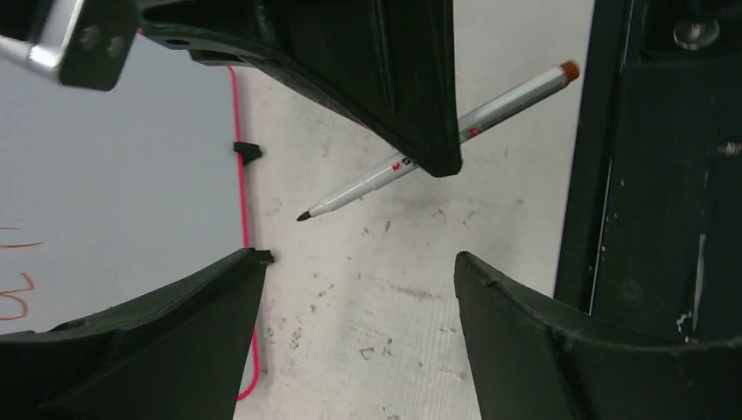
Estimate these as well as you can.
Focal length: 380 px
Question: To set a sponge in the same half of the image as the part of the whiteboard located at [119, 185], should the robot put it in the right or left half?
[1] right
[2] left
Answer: 2

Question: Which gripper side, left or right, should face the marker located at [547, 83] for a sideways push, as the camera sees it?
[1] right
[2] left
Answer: 1

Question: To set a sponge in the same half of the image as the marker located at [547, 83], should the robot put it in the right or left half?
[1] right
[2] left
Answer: 1

